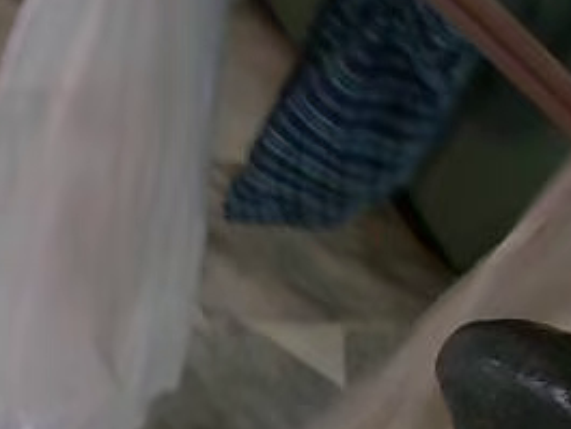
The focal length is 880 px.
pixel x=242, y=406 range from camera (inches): 40.4
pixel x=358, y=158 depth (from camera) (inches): 26.7
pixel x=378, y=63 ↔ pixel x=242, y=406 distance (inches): 20.6
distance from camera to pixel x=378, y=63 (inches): 25.1
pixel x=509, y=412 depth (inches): 3.5
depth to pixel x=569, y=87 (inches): 8.3
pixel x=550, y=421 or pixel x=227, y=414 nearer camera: pixel x=550, y=421
